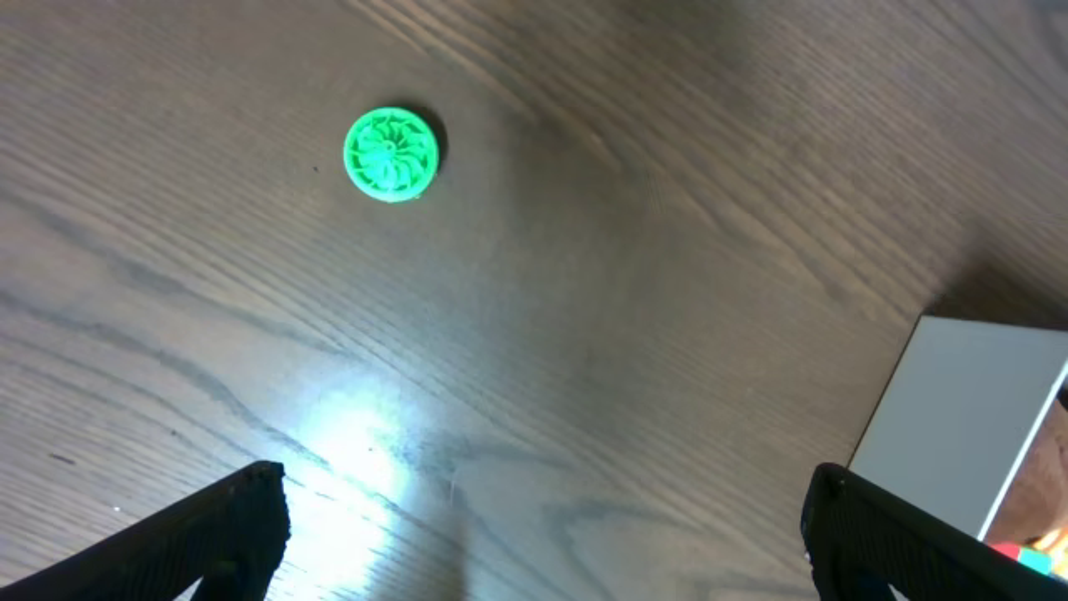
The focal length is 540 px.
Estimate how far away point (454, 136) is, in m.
0.330
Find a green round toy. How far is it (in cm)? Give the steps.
Location: (392, 154)
Edge pixels: (342, 155), (439, 155)
Size in pixels = 439 - 342 = 97 px
Real size ~ 5.3 cm
Depth = focal length * real size / size in pixels = 540 * 5.3 / 97 = 29.5 cm
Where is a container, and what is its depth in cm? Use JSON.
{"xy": [967, 424], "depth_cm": 30.6}
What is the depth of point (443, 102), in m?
0.328
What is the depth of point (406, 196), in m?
0.309
